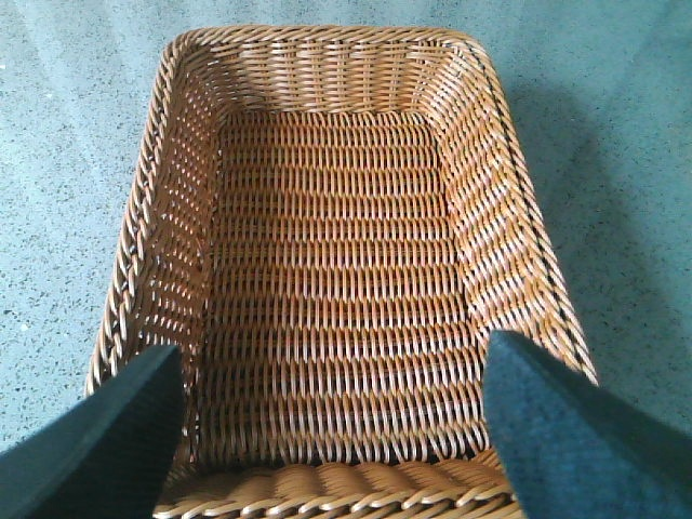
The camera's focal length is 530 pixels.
Input: Could you estimate how far the surface at (615, 492) is from the camera? Give it in centimeters. Tell me briefly.
Output: Estimated at 7.0 cm.
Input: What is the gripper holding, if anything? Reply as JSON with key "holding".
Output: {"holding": null}
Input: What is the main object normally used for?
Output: Storing or carrying things
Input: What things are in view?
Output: An empty brown wicker basket on a speckled blue-green surface, with two blurry dark gripper fingers in front.
